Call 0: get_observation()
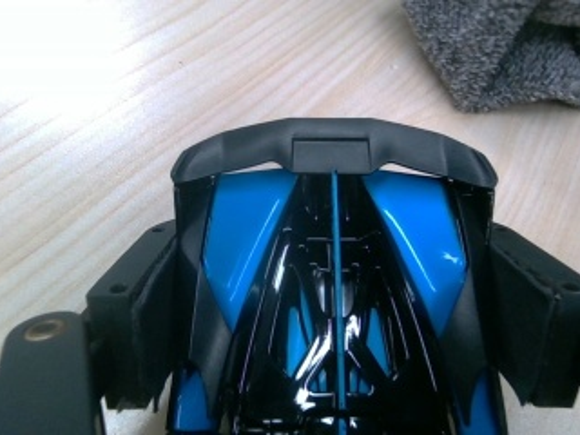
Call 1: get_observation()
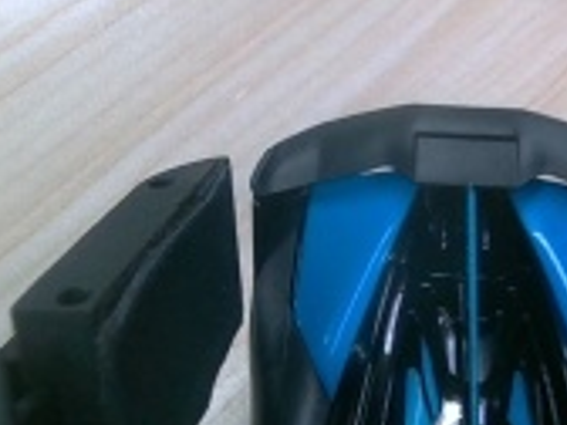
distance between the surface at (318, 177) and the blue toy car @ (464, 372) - 30 mm
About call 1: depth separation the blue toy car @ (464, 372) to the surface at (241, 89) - 77 mm
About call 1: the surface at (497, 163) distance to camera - 90 mm
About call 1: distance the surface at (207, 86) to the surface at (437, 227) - 87 mm
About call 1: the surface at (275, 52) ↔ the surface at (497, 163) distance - 87 mm
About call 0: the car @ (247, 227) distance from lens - 76 mm
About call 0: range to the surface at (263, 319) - 72 mm
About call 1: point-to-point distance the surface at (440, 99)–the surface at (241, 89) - 43 mm
